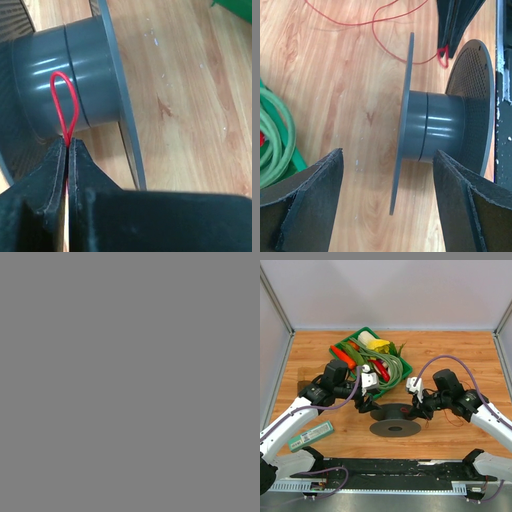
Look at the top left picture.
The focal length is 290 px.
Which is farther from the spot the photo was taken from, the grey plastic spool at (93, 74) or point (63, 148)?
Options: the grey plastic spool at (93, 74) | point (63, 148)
the grey plastic spool at (93, 74)
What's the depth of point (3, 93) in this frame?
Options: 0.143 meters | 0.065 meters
0.143 meters
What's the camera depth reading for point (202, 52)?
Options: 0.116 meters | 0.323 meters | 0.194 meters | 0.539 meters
0.323 meters
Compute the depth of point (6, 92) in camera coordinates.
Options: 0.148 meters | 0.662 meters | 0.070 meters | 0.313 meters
0.148 meters
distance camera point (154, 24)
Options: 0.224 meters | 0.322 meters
0.322 meters
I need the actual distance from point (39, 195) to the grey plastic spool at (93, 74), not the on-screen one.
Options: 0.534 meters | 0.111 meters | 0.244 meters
0.111 meters
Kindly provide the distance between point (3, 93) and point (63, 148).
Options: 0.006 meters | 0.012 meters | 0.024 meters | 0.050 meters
0.050 meters
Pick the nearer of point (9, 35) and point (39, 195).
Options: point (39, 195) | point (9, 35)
point (39, 195)
